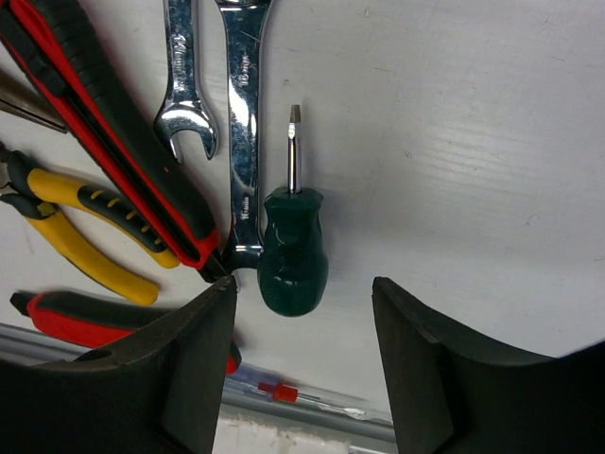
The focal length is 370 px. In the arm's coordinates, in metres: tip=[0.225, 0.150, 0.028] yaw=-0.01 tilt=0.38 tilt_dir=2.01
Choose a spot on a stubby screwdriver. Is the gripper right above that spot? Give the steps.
Stubby screwdriver: at (293, 265)
Where the gripper would land: (311, 256)
Gap right in the picture ≈ -0.008 m
Gap up in the picture ≈ -0.003 m
Picture right, in the arm's axes = (cos(yaw), sin(yaw)) = (cos(-0.01), sin(-0.01)) = (1.000, -0.010)
Picture up, in the arm's axes = (-sin(yaw), cos(yaw)) = (0.010, 1.000)
Move = gap right × picture right + gap up × picture up = -0.008 × (1.000, -0.010) + (-0.003) × (0.010, 1.000) = (-0.008, -0.003) m
Target = tip + move = (0.225, 0.150) + (-0.008, -0.003) = (0.217, 0.147) m
Distance to move = √((-0.008)² + (-0.003)²) = 0.009 m
Lined up (within 0.02 m)? 0.009 < 0.02, so yes
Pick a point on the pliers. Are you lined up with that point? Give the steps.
Pliers: at (32, 189)
Where the gripper would land: (311, 256)
Gap right in the picture ≈ -0.141 m
Gap up in the picture ≈ 0.022 m
Picture right, in the arm's axes = (cos(yaw), sin(yaw)) = (cos(-0.01), sin(-0.01)) = (1.000, -0.010)
Picture up, in the arm's axes = (-sin(yaw), cos(yaw)) = (0.010, 1.000)
Move = gap right × picture right + gap up × picture up = -0.141 × (1.000, -0.010) + 0.022 × (0.010, 1.000) = (-0.141, 0.023) m
Target = tip + move = (0.225, 0.150) + (-0.141, 0.023) = (0.084, 0.173) m
Distance to move = √((-0.141)² + 0.023²) = 0.143 m
Lined up (within 0.02 m)? 0.143 ≥ 0.02, so no
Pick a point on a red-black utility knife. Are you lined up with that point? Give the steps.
Red-black utility knife: at (82, 321)
Where the gripper would land: (311, 256)
Gap right in the picture ≈ -0.143 m
Gap up in the picture ≈ -0.065 m
Picture right, in the arm's axes = (cos(yaw), sin(yaw)) = (cos(-0.01), sin(-0.01)) = (1.000, -0.010)
Picture up, in the arm's axes = (-sin(yaw), cos(yaw)) = (0.010, 1.000)
Move = gap right × picture right + gap up × picture up = -0.143 × (1.000, -0.010) + (-0.065) × (0.010, 1.000) = (-0.144, -0.064) m
Target = tip + move = (0.225, 0.150) + (-0.144, -0.064) = (0.081, 0.086) m
Distance to move = √((-0.144)² + (-0.064)²) = 0.158 m
Lined up (within 0.02 m)? 0.158 ≥ 0.02, so no
